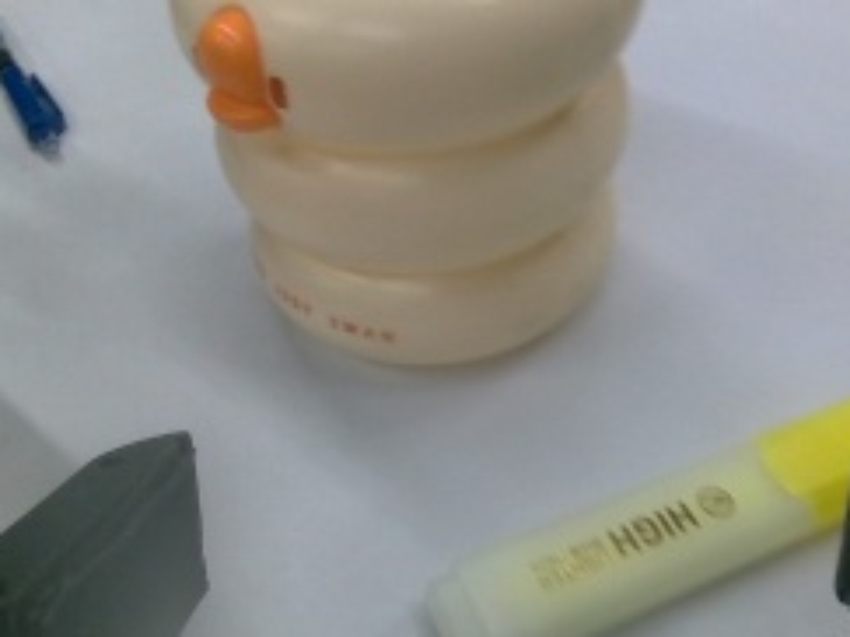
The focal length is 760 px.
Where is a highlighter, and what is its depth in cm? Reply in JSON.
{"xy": [690, 526], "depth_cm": 15.7}
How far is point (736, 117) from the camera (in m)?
0.266
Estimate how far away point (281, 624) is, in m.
0.165
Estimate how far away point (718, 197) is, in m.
0.241
